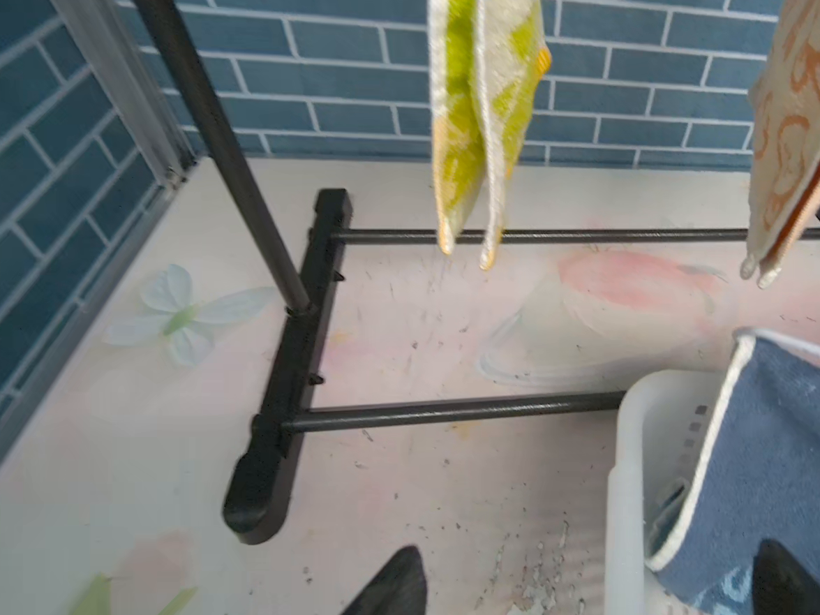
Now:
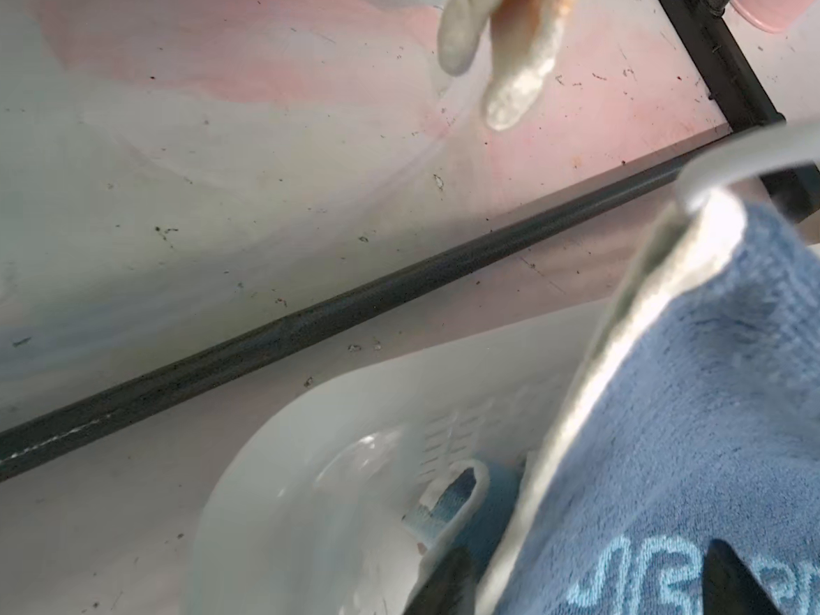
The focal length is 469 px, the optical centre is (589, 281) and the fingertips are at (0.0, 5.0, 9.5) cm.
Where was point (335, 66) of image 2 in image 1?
[660, 295]
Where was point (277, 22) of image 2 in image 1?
[639, 275]
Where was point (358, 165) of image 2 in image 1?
[664, 338]
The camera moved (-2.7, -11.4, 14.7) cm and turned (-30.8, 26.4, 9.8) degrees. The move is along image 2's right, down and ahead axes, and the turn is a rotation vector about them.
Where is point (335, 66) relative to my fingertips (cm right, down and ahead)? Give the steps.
Match in image 1: (660, 295)
Lens distortion: small
With the camera's turn undone = (660, 295) rotated by (30.8, -26.4, -9.8) degrees = (403, 16)
Disparity in x = 403 - 335 = 68 px
Pixels from centre = 403 - 589 = -186 px
Depth = (focal length * move right - pixels from centre * move ahead) / disparity = (469 * (-2.7) - (-186) * 14.7) / 68 = (-1266.3 - (-2734.2)) / 68 = 1467.9 / 68 = 21.6 cm
Right of the camera ≈ -11.7 cm
Down from the camera ≈ -9.2 cm
From the fingertips = (right, down, depth) - fingertips = (-11.7, -9.2, 21.6) - (0.0, 5.0, 9.5) = (-11.7, -14.2, 12.1) cm
Between the fingers? no
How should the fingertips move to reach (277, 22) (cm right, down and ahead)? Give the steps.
Match in image 1: (639, 275)
Lens distortion: small
With the camera's turn undone = (639, 275) rotated by (30.8, -26.4, -9.8) degrees = (370, -11)
Disparity in x = 370 - 277 = 93 px
Pixels from centre = 370 - 589 = -219 px
Depth = (focal length * move right - pixels from centre * move ahead) / disparity = (469 * (-2.7) - (-219) * 14.7) / 93 = (-1266.3 - (-3219.3)) / 93 = 1953 / 93 = 21.0 cm
Right of the camera ≈ -13.9 cm
Down from the camera ≈ -10.9 cm
From the fingertips = (right, down, depth) - fingertips = (-13.9, -10.9, 21.0) - (0.0, 5.0, 9.5) = (-13.9, -15.9, 11.5) cm
Between the fingers? no
